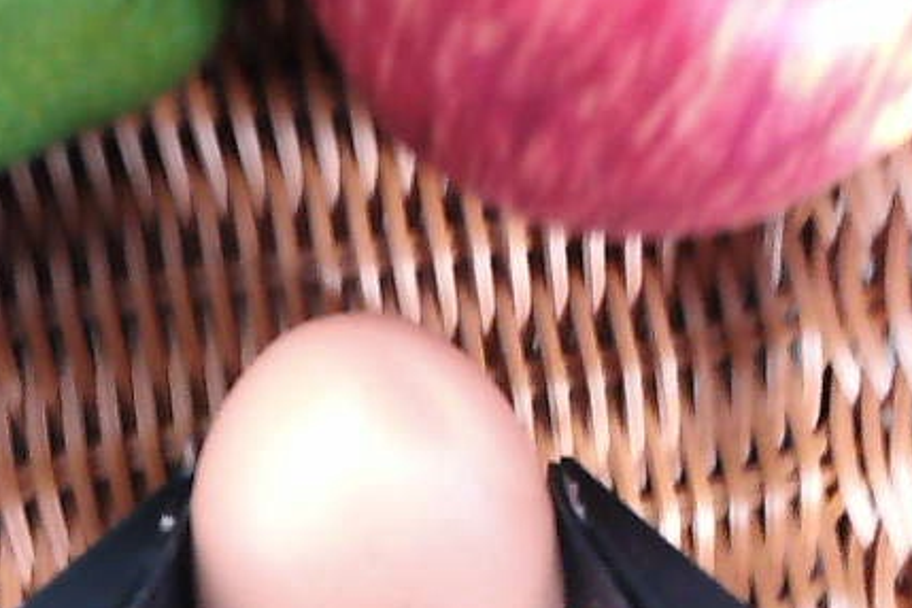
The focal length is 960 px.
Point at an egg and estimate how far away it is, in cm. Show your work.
Position in the image: (381, 572)
Opposite edges: (194, 544), (555, 544)
Size in the image = 555 - 194 = 361 px
Real size ≈ 4.0 cm
Distance from the camera = focal length * real size / size in the image = 960 * 4.0 / 361 = 10.6 cm
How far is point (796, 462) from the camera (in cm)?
13.9
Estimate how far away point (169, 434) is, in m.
0.140
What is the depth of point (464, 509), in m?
0.103
